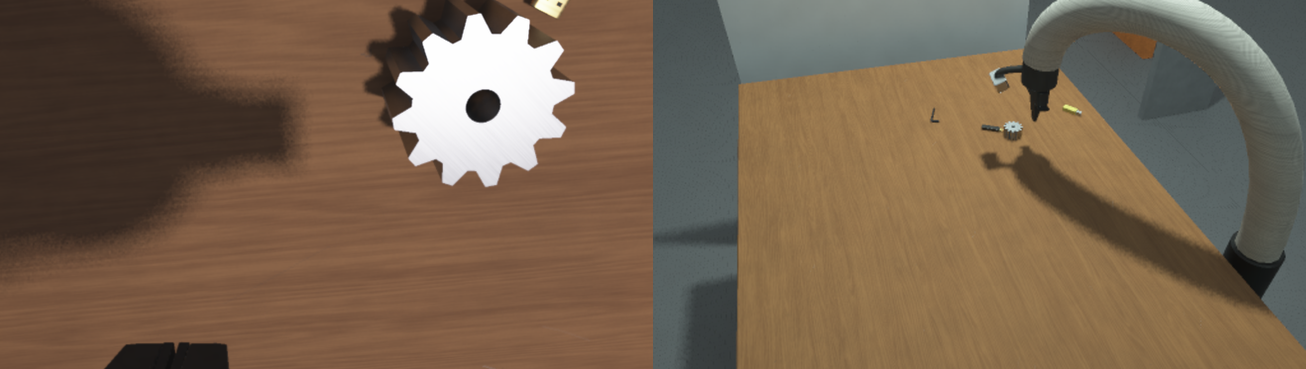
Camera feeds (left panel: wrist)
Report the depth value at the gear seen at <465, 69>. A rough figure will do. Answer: 13 cm.
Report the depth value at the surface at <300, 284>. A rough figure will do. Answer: 18 cm.
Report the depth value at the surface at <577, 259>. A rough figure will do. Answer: 18 cm.
